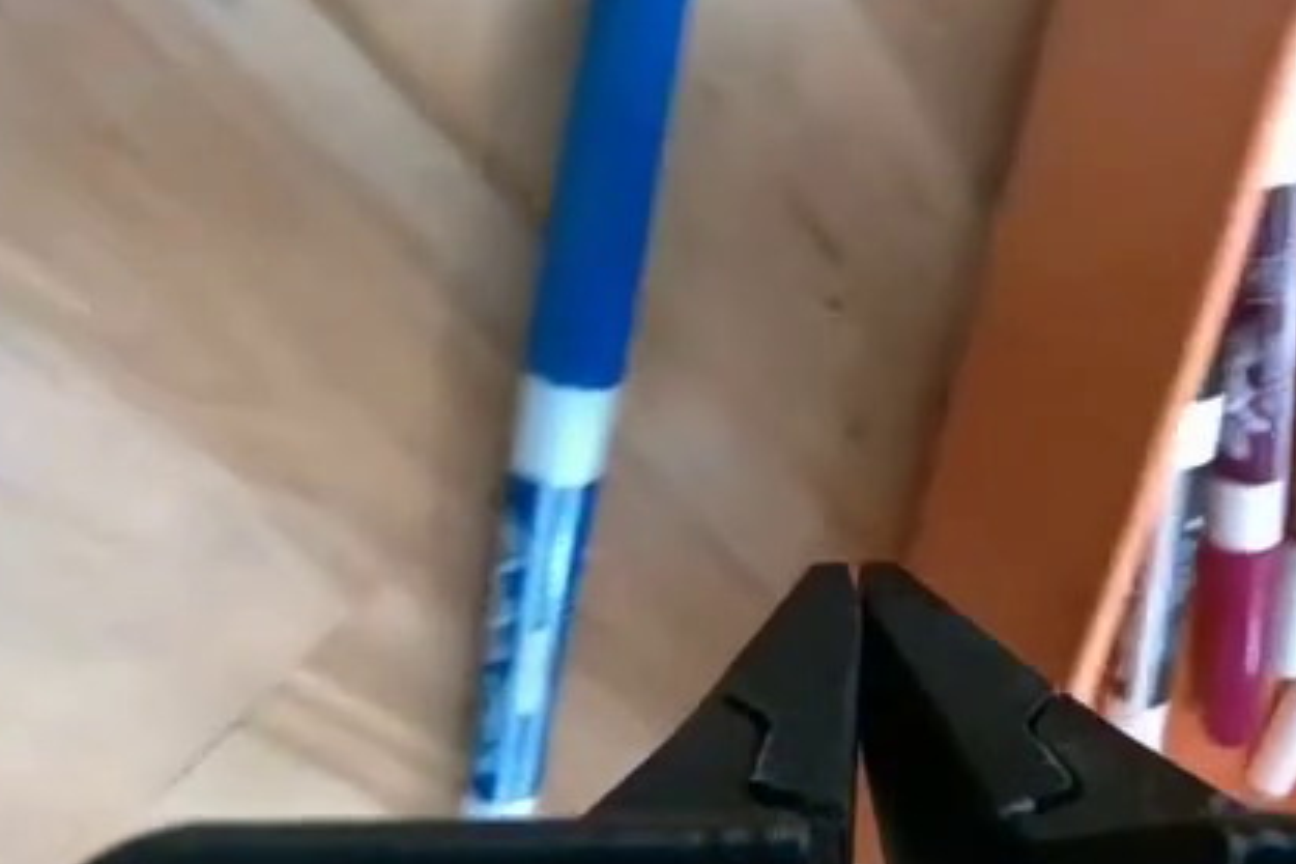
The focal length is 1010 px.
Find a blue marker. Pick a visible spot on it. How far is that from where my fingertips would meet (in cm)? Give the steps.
Where the fingertips would meet: pixel (865, 602), depth ≈ 10.9 cm
Blue marker: pixel (613, 138), depth ≈ 10.9 cm
Forward = object depth − fingertip depth = 10.9 − 10.9 = 0.0 cm
Right of the fingertips ≈ -2.7 cm
Down from the fingertips ≈ -5.0 cm
Straight-line distance = √(forward² + right² + down²) = √(0.0² + (-2.7)² + (-5.0)²) = 5.7 cm
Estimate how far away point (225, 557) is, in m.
0.118
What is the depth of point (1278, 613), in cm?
18.0
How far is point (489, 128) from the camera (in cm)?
11.0
